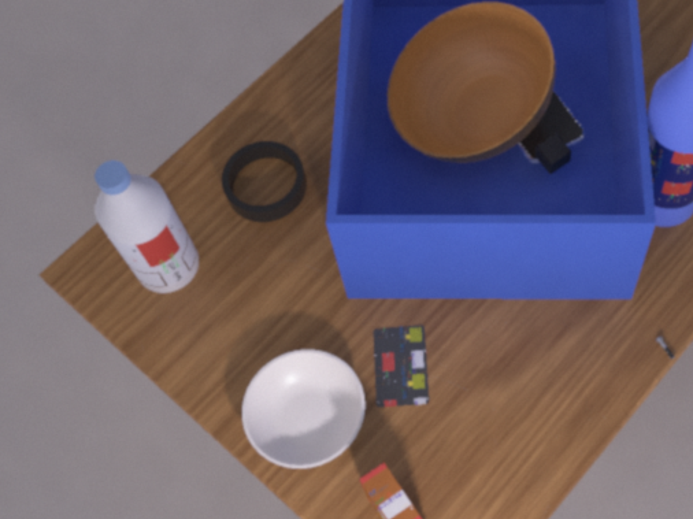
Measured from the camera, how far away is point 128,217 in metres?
0.999

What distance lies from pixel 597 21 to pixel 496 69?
0.154 metres

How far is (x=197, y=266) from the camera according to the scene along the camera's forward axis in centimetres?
113.8

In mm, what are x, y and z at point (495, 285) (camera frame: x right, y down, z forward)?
(153, 27, 1050)

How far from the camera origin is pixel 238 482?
5.721 ft

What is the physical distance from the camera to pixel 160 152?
2056 mm

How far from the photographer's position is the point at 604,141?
114.5 cm

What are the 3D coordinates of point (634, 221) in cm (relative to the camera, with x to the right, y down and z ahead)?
(26.0, -3.5, 91.3)

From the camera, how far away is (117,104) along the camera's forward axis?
2120mm

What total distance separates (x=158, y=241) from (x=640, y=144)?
0.479 meters

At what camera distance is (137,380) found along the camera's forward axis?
1.848m

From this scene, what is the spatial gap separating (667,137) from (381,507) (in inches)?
17.08

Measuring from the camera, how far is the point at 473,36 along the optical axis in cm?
117.6

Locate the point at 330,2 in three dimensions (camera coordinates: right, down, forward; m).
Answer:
(-0.033, -0.544, 2.177)

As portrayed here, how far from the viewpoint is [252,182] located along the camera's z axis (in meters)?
1.178
